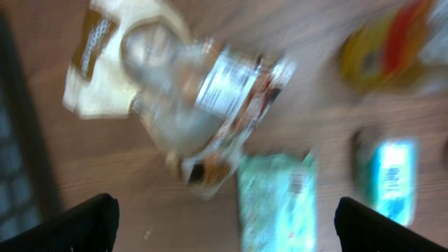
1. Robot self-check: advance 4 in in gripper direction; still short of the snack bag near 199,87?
yes
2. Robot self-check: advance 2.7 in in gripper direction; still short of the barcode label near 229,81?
yes
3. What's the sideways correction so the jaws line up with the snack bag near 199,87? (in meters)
left 0.023
